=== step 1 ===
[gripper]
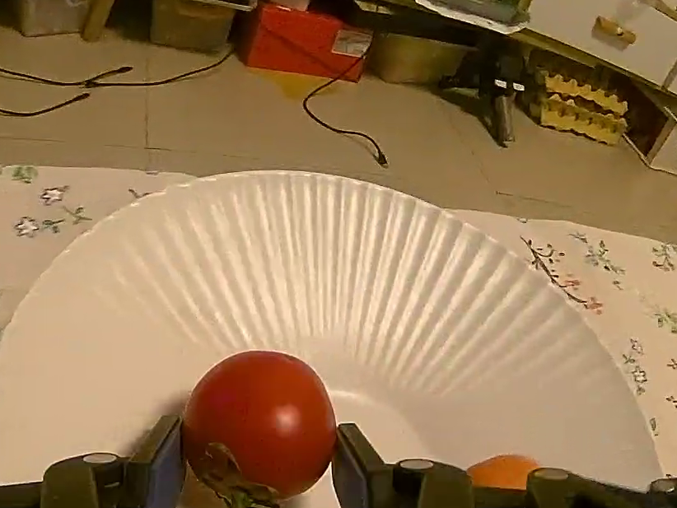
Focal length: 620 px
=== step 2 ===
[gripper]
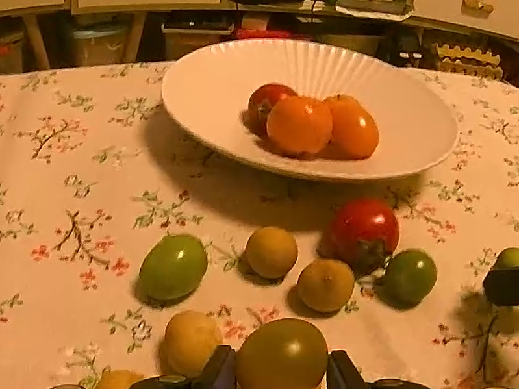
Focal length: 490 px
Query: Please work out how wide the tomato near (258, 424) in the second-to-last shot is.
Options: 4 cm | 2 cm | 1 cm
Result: 4 cm
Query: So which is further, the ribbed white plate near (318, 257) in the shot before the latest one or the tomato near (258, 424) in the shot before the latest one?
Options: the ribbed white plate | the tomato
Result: the ribbed white plate
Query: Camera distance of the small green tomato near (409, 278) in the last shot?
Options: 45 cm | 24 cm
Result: 24 cm
